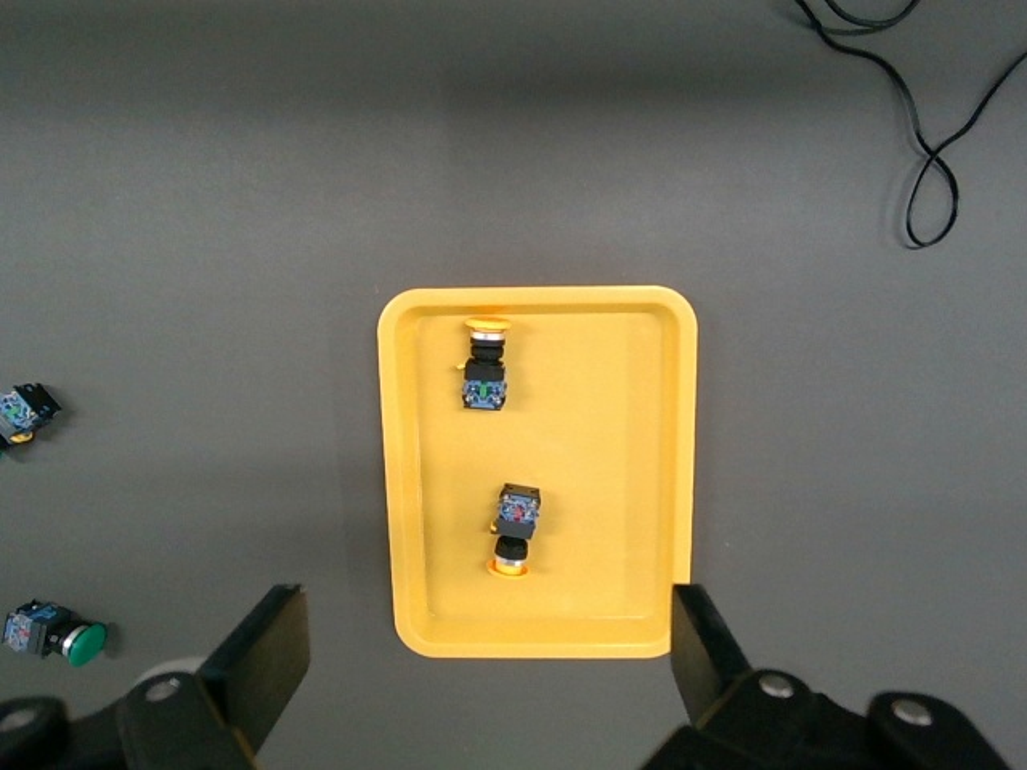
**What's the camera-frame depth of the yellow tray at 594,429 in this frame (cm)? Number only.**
55.6

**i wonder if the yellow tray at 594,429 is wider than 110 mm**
yes

